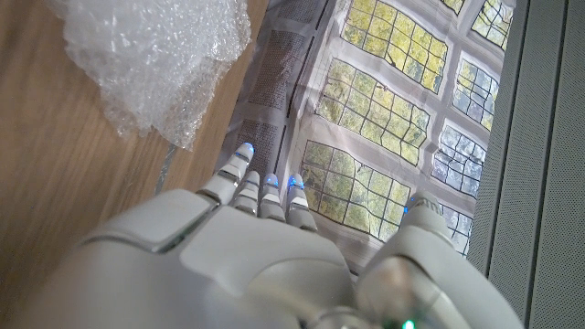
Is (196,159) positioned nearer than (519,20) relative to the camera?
Yes

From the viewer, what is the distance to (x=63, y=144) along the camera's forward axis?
0.135 m

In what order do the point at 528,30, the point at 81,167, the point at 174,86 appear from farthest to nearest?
1. the point at 528,30
2. the point at 174,86
3. the point at 81,167

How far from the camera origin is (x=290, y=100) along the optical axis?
0.527 metres

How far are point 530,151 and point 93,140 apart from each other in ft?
5.588

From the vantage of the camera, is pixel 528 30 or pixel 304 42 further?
pixel 528 30

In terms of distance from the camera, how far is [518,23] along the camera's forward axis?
1.347 meters

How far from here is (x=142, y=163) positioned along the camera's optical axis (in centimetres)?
22.3

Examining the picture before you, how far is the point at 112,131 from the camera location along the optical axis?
172 millimetres

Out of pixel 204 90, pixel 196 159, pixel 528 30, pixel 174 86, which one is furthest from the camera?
pixel 528 30

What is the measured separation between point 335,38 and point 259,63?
0.220m

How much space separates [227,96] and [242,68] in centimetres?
10.6

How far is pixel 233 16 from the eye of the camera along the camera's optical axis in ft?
0.911

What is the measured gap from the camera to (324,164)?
51.2 cm

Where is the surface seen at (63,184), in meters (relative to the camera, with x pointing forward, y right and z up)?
(0.142, -0.163, -0.008)

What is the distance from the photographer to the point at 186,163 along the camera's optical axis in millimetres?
344

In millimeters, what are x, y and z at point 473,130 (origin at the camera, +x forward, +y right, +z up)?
(660, 575, 124)

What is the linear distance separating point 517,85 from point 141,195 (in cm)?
193.9

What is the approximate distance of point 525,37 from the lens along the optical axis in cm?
128.7

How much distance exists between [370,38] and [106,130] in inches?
25.14

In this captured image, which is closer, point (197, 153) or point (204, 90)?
point (204, 90)

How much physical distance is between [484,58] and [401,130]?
1.398 ft

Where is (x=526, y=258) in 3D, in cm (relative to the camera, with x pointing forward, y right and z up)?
(99.8, 112.9, -39.3)
